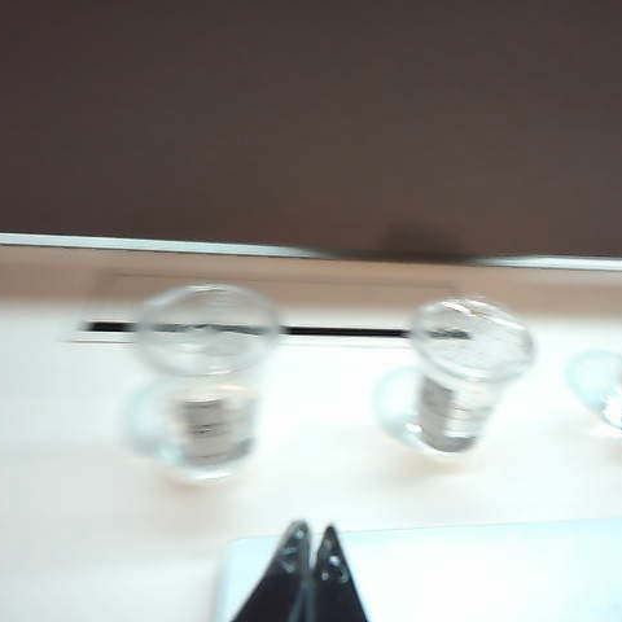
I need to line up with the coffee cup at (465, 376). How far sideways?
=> About 2.8 in to the right.
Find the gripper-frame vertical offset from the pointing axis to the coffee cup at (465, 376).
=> It's 6.2 in down in the gripper's frame.
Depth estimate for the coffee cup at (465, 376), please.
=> Approximately 16.1 in.
